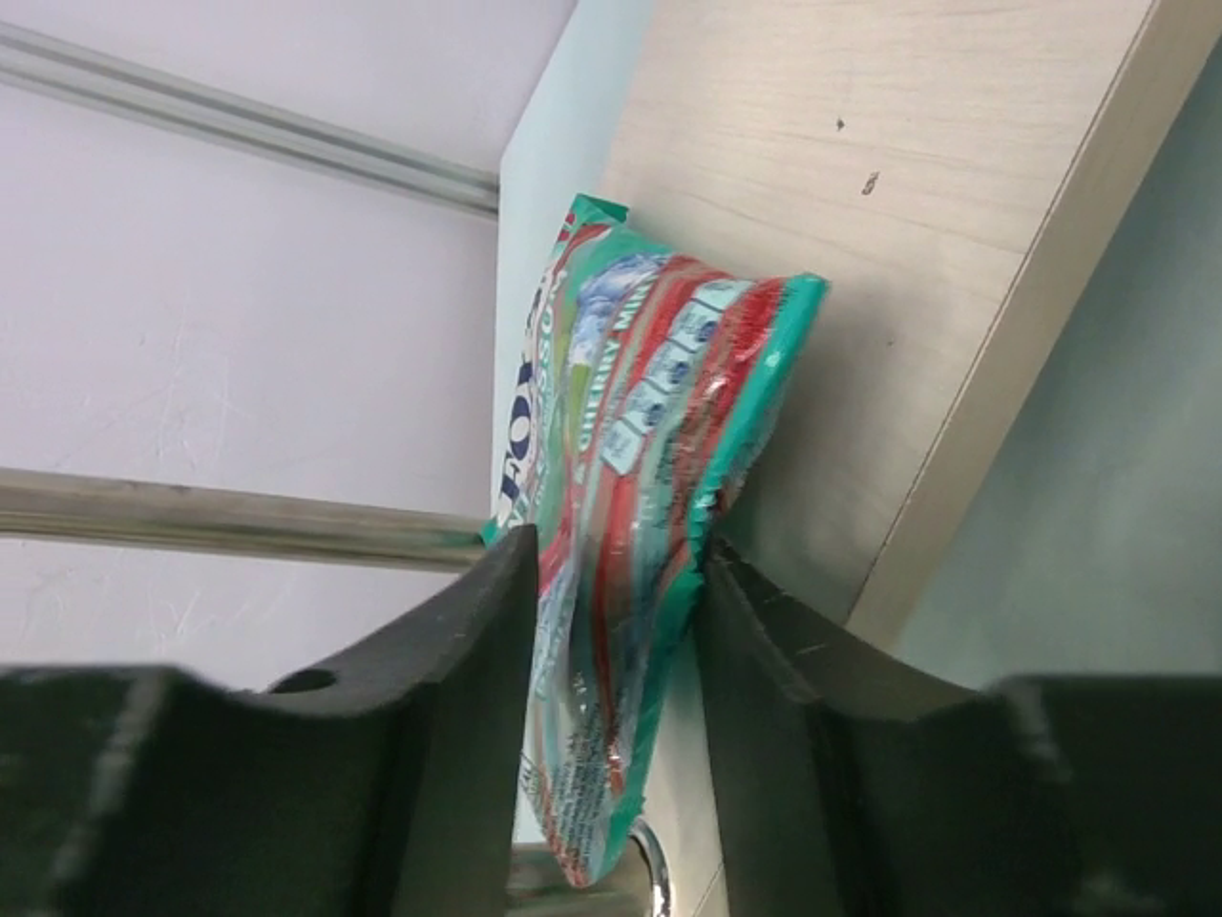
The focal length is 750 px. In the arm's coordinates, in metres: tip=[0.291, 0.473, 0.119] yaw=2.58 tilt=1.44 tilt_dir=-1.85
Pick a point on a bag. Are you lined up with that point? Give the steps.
Bag: pixel (655, 354)
Spot straight below the gripper: (613, 547)
Error right in the picture: about 0.020 m
Error up in the picture: about 0.034 m
Picture right, in the arm's axes = (cos(yaw), sin(yaw)) = (cos(2.58), sin(2.58)) = (-0.846, 0.533)
Picture up, in the arm's axes = (-sin(yaw), cos(yaw)) = (-0.533, -0.846)
Move = error right * picture right + error up * picture up = 0.020 * (-0.846, 0.533) + 0.034 * (-0.533, -0.846) = (-0.035, -0.018) m
New position = tip + move = (0.291, 0.473) + (-0.035, -0.018) = (0.256, 0.455) m
Distance to move = sqrt((-0.035)^2 + (-0.018)^2) = 0.039 m
Lined up (within 0.02 m)? 0.039 >= 0.02, so no
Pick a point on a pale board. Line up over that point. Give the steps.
Pale board: pixel (944, 157)
Spot straight below the gripper: (613, 547)
Error right in the picture: about 0.062 m
Error up in the picture: about 0.061 m
Picture right, in the arm's axes = (cos(yaw), sin(yaw)) = (cos(2.58), sin(2.58)) = (-0.846, 0.533)
Picture up, in the arm's axes = (-sin(yaw), cos(yaw)) = (-0.533, -0.846)
Move = error right * picture right + error up * picture up = 0.062 * (-0.846, 0.533) + 0.061 * (-0.533, -0.846) = (-0.085, -0.019) m
New position = tip + move = (0.291, 0.473) + (-0.085, -0.019) = (0.206, 0.454) m
Distance to move = sqrt((-0.085)^2 + (-0.019)^2) = 0.087 m
Lined up before moving (within 0.02 m)? 0.087 >= 0.02, so no
